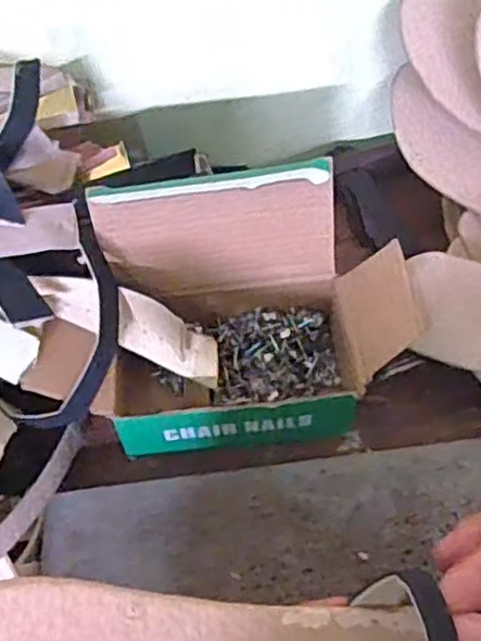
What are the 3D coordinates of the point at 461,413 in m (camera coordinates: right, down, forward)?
(0.116, 0.048, 0.380)

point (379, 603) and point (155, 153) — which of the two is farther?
point (155, 153)

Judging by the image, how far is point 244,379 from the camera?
0.390 metres

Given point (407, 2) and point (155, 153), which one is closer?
point (407, 2)

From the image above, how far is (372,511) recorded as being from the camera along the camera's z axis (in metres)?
0.345

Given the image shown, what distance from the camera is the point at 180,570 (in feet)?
1.094

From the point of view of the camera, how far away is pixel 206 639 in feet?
0.721

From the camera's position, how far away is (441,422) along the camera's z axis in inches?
15.00

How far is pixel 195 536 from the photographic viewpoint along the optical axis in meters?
0.343

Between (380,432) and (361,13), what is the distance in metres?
0.237

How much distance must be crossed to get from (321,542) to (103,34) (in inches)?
11.85

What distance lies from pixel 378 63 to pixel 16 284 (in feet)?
0.858

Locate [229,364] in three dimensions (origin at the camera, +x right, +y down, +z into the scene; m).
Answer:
(-0.006, 0.024, 0.392)

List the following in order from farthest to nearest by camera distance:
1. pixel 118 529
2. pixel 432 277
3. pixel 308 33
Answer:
pixel 308 33 → pixel 432 277 → pixel 118 529

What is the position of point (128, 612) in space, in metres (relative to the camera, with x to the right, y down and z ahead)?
(-0.032, 0.083, 0.207)

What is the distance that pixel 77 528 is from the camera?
1.135ft

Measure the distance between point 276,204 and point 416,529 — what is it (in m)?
0.169

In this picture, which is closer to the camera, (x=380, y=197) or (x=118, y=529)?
(x=118, y=529)

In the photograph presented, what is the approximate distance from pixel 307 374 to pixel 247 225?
0.087 meters

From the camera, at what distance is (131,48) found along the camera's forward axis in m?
0.419

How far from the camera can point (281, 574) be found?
1.085 feet

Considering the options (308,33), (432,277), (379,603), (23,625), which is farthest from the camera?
(308,33)

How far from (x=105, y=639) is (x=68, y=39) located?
0.325 m
